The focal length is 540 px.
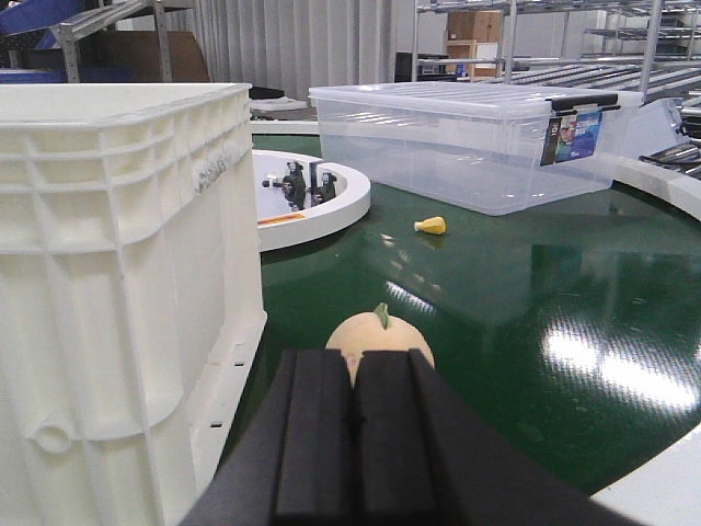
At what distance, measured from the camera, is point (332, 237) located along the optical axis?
0.77 meters

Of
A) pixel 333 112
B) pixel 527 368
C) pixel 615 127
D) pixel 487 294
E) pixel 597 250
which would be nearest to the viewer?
pixel 527 368

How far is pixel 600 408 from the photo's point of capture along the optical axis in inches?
15.65

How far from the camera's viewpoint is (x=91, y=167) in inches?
8.23

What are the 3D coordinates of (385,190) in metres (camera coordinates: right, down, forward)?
(0.062, -0.104, 1.014)

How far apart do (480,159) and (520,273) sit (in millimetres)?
272

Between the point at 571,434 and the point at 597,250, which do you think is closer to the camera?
the point at 571,434

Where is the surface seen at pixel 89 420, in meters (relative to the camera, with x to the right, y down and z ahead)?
(-0.117, 0.078, 0.244)

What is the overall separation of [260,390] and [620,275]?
43.8 cm

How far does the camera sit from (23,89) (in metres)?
0.46

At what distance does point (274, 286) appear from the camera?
2.003 ft

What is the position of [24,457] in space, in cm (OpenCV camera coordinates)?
(-15.1, 9.8, 25.1)

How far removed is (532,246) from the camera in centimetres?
72.1

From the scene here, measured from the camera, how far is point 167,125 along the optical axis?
0.800ft

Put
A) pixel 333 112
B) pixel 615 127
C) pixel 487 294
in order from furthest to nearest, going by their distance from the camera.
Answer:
pixel 333 112 > pixel 615 127 > pixel 487 294

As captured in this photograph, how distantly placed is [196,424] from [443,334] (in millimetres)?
236

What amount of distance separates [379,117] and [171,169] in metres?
0.82

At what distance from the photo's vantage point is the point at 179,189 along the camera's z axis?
0.27 metres

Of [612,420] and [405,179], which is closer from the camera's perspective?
[612,420]

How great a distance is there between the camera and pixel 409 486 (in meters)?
0.08

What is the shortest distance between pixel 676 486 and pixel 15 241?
36.2 centimetres

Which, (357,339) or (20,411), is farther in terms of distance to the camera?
(357,339)

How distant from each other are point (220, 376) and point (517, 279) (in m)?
0.36
